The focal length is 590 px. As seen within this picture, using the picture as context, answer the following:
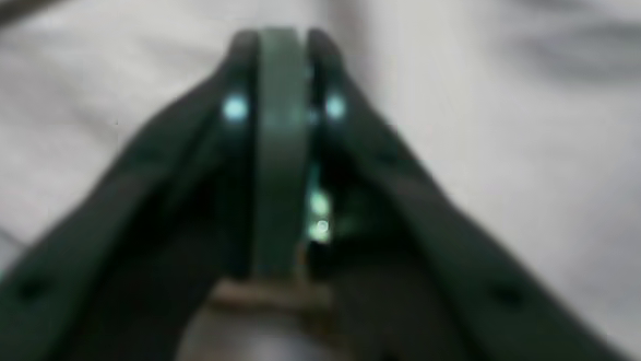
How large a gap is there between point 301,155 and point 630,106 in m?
0.125

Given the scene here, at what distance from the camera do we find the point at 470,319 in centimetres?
6.4

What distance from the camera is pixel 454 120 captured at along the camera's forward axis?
167 mm

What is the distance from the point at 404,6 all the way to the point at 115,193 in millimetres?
105

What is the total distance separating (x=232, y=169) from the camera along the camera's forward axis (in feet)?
0.325

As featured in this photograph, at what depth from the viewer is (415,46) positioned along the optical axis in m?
0.159

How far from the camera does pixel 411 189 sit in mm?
83

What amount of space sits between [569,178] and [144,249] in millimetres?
138

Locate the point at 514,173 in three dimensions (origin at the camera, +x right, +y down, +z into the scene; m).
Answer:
(0.054, -0.003, 0.174)

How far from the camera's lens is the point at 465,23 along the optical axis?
163 mm

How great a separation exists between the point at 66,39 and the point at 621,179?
0.523ft

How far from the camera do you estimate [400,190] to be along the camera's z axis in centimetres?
8.2

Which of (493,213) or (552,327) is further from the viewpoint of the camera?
(493,213)

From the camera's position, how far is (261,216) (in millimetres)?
102

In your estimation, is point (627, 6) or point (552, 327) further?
point (627, 6)

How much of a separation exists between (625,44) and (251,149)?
12.8 cm

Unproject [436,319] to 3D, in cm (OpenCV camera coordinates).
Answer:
(1.3, 1.5, 7.1)

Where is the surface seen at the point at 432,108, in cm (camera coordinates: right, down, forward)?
(3.0, -2.0, 16.4)

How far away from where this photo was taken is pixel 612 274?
185 mm
